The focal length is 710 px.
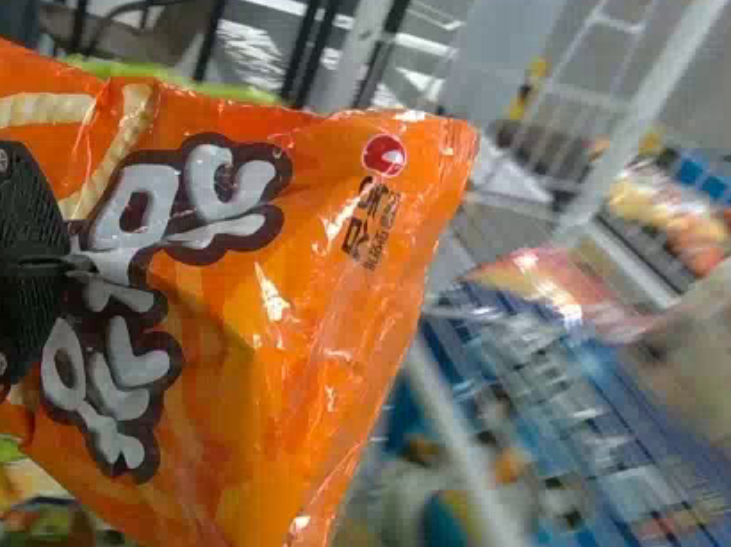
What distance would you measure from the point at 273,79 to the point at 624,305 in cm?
326.5

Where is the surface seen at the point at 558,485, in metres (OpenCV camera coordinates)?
(0.117, 0.130, 0.444)

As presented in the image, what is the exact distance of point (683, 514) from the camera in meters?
0.406

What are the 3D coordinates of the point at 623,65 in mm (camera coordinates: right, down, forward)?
(698, -572, 1966)

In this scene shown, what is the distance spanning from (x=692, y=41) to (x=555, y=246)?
0.186m

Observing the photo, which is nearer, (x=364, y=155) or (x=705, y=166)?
(x=364, y=155)

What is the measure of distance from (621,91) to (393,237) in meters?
2.025

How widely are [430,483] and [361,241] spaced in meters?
0.388

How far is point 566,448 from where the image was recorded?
1.478 feet

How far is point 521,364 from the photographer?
1.620 ft

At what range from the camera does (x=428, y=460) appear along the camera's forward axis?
519mm

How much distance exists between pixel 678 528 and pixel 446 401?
0.573ft

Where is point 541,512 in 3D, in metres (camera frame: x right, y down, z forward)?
(0.107, 0.147, 0.445)

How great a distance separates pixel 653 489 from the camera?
1.368ft

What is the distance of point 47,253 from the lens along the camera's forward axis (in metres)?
0.142

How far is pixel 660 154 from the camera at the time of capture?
1871 mm

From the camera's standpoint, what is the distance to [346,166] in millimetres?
156

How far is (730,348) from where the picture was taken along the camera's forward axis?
0.373 meters

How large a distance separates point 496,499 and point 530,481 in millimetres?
187
